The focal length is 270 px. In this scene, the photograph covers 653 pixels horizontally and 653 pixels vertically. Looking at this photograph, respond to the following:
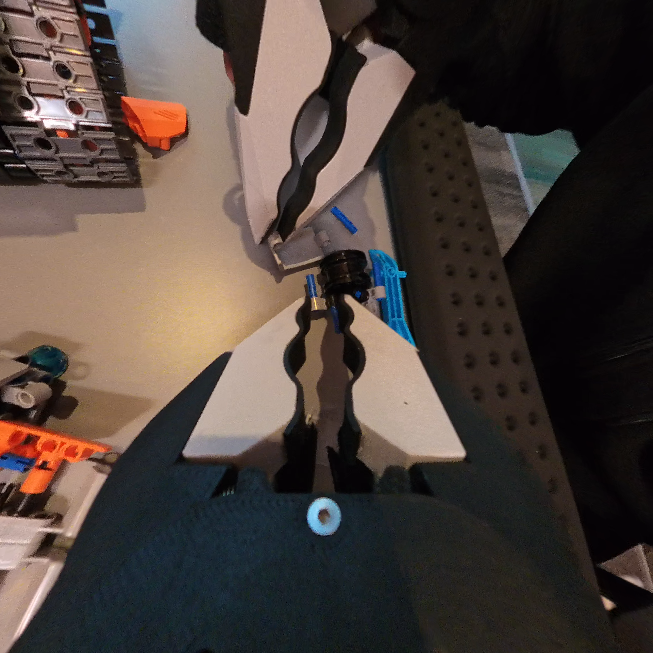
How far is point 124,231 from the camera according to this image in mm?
153

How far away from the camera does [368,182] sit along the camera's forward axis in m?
0.224

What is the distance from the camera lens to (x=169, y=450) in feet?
0.210

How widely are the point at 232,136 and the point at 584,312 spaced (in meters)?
0.304

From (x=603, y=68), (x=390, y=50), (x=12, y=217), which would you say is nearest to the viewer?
(x=390, y=50)

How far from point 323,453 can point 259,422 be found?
0.101 metres

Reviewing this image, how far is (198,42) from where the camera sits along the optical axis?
20.2 cm

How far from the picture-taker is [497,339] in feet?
0.651

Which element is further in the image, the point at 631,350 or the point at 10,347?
the point at 631,350

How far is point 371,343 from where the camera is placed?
0.323 ft

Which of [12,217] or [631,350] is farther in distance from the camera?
[631,350]

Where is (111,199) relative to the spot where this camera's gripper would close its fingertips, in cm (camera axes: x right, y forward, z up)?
(-12.2, 0.3, 5.6)

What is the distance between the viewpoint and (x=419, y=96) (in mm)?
122

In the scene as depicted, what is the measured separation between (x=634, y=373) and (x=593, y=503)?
5.29 inches

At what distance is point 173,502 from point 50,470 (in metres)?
0.100

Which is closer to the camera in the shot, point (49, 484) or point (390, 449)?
point (390, 449)

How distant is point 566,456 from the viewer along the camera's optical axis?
9.83 inches

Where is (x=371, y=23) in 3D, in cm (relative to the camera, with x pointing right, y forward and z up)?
(1.8, 11.1, 12.3)

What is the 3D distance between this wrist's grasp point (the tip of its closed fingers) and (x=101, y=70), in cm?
19.8

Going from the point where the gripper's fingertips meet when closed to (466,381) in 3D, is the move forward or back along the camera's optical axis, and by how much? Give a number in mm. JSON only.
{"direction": "forward", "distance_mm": 27}

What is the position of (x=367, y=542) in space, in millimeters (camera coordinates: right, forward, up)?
(7, 46, -36)

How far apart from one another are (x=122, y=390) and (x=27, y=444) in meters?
0.035

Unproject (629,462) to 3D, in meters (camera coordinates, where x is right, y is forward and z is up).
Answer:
(0.232, 0.210, -0.104)

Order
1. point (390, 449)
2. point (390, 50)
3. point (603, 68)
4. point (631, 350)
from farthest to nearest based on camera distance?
point (603, 68)
point (631, 350)
point (390, 50)
point (390, 449)

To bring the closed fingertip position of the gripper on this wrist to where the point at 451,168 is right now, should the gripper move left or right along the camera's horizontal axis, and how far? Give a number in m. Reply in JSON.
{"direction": "right", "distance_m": 0.104}

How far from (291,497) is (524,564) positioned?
0.039m

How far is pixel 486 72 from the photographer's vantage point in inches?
9.58
